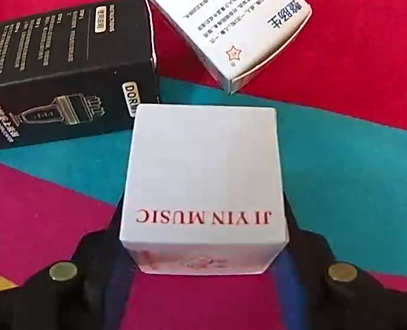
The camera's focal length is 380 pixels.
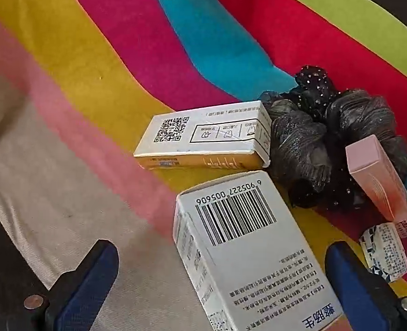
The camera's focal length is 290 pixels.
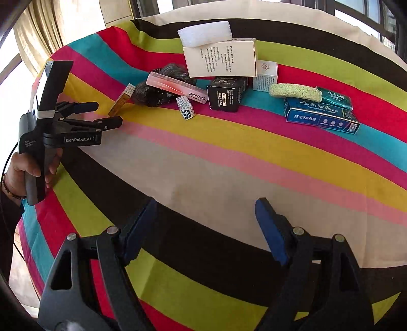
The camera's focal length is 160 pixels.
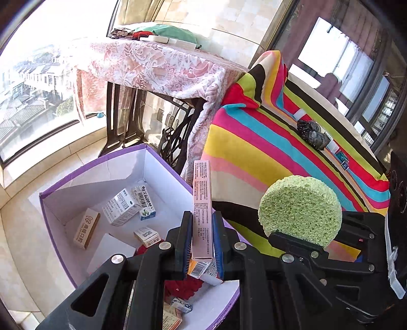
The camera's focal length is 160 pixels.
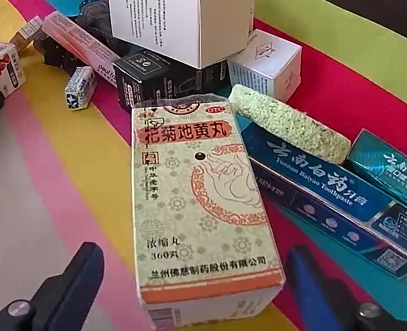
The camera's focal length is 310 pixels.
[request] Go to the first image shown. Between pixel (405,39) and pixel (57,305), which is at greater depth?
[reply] pixel (405,39)
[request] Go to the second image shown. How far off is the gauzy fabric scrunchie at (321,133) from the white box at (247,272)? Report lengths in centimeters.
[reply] 7.9
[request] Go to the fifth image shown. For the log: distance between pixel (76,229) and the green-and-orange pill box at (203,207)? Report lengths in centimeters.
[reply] 8.7
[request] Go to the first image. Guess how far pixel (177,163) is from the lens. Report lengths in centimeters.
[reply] 9.4
